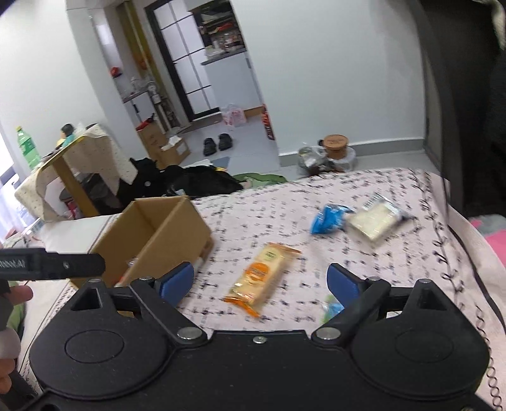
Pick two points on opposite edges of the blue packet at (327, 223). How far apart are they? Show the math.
Actual size ~ 4.7 cm
Edges: (321, 234), (340, 205)
Size in pixels = sqrt((340 - 321)**2 + (234 - 205)**2) = 35 px
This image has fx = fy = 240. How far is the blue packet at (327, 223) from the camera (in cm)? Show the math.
Depth = focal length * actual size / size in pixels = 240 * 4.7 / 35 = 32.2 cm
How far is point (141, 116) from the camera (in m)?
2.511
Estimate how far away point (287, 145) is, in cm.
144.4
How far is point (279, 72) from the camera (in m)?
1.142
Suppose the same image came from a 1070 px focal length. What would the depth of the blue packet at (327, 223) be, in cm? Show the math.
Depth = focal length * actual size / size in pixels = 1070 * 4.7 / 35 = 143.7 cm
